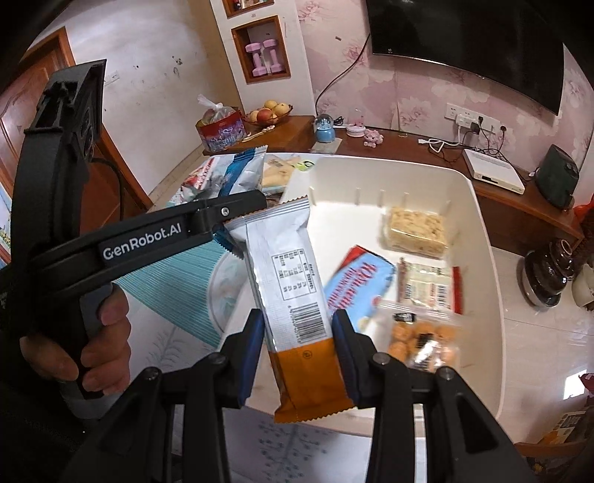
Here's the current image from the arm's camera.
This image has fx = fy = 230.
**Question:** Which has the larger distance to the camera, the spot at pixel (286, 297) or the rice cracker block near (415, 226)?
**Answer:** the rice cracker block near (415, 226)

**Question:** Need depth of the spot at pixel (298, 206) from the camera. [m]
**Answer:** 0.127 m

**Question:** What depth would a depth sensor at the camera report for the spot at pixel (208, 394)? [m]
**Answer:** 0.056 m

